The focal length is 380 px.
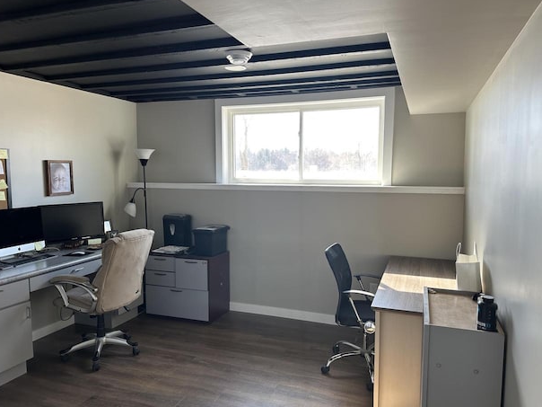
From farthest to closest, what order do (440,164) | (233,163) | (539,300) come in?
(233,163), (440,164), (539,300)

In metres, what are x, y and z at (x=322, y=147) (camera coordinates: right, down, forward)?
(0.58, -0.62, 4.26)

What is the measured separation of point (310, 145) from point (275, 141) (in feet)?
1.40

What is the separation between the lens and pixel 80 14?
2.23m

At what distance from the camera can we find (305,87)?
3.94m

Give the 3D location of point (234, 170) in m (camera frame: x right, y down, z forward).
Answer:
(-0.44, -0.40, 4.65)

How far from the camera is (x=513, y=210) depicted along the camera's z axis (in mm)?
1624

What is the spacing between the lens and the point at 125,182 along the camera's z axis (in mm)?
4849

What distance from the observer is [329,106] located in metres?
4.19

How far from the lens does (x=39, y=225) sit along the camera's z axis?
139 inches

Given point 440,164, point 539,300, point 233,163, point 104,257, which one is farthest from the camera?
point 233,163

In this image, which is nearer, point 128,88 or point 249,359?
point 249,359

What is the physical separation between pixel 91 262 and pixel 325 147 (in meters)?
2.66

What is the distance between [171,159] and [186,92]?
97cm

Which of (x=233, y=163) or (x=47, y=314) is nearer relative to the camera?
(x=47, y=314)

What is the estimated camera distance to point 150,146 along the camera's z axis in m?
4.91

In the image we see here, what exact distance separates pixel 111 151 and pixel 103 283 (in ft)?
6.48

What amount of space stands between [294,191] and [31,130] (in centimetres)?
263

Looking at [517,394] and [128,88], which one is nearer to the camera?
[517,394]

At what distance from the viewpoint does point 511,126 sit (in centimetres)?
173

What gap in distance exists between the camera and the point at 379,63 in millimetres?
3008

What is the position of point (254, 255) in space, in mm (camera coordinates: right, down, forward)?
(-191, 604, 4406)

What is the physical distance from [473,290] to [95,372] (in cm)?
295
